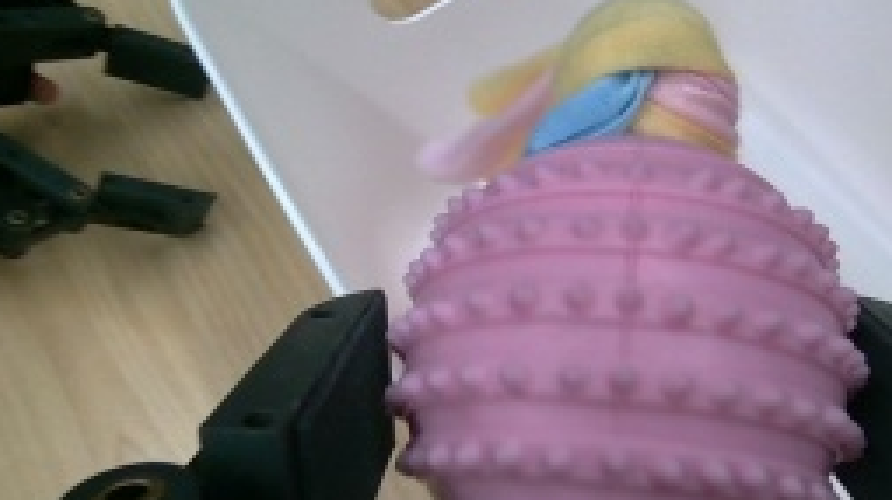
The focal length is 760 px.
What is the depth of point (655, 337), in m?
0.076
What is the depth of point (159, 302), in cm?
29.8
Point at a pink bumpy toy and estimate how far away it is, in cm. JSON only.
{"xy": [634, 375], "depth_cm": 7.4}
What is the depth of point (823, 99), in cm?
27.3
